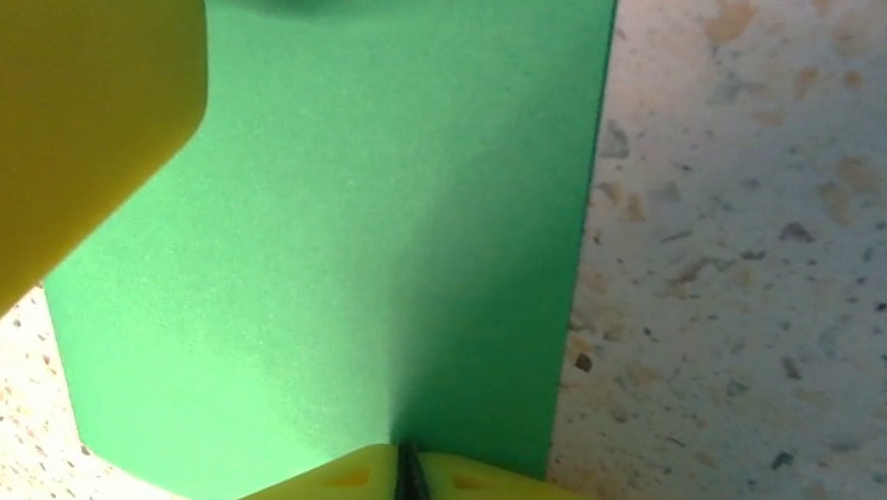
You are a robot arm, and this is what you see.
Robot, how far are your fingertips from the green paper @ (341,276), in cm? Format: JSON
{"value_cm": 3}
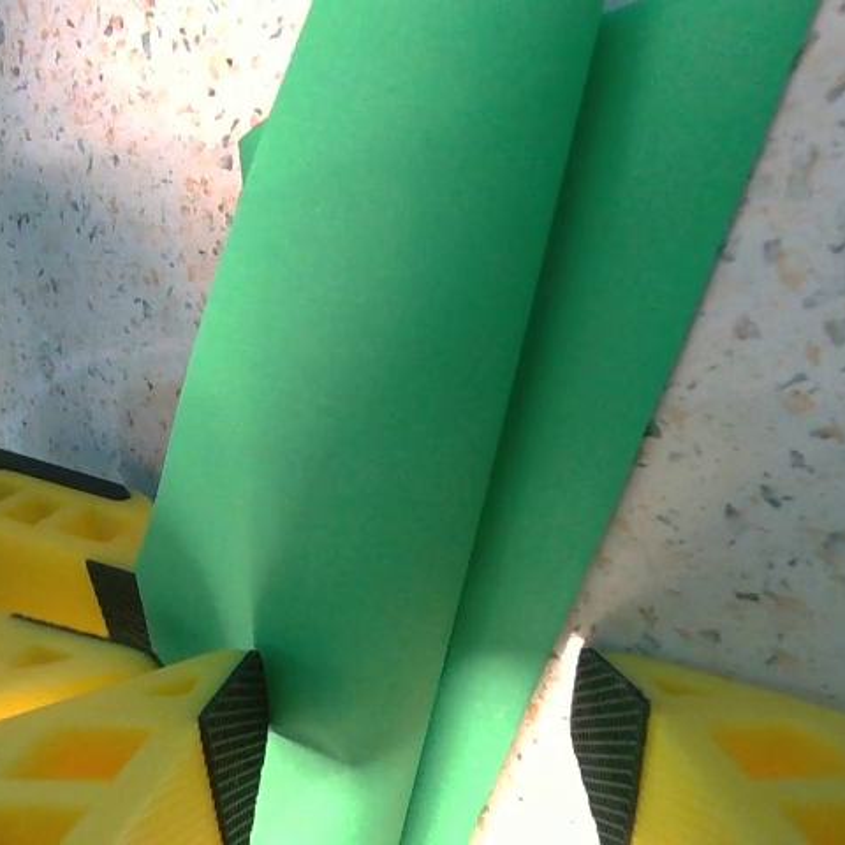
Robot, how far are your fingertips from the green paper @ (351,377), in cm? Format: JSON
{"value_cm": 4}
